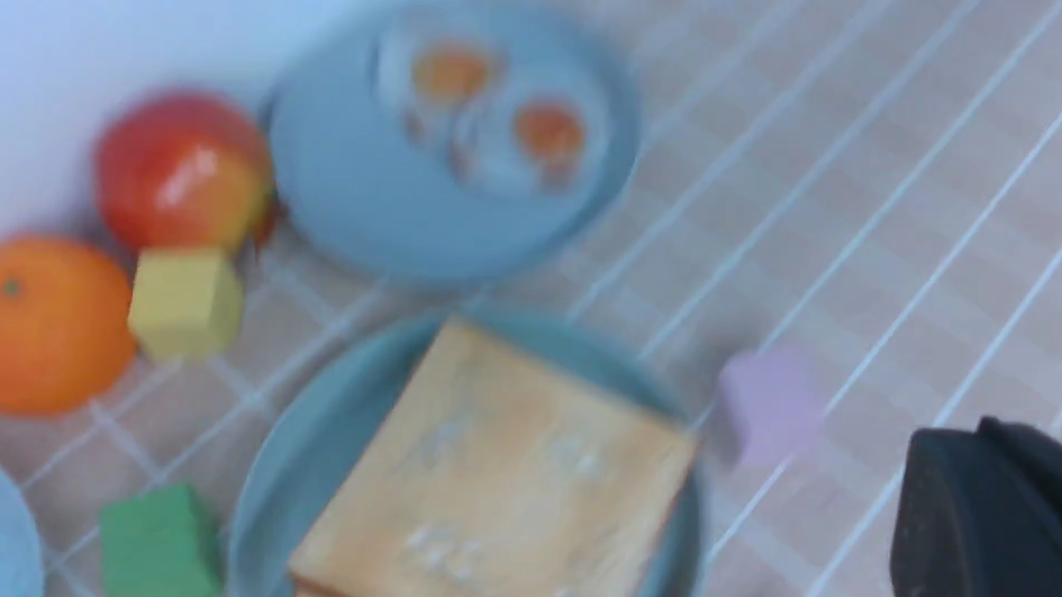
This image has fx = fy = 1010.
Grasp planning: width of the yellow cube at (184,302)?
[1] 0.051 meters
[2] 0.081 meters
Answer: [1] 0.051 meters
Compute the depth of the yellow cube at (184,302) in camera coordinates.
[1] 1.749 meters
[2] 0.436 meters
[3] 0.873 meters
Answer: [2] 0.436 meters
